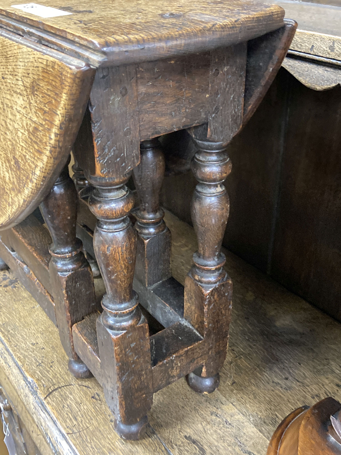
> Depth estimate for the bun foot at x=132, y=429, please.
approx. 75.2 cm
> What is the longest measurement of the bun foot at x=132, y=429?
approx. 3.5 cm
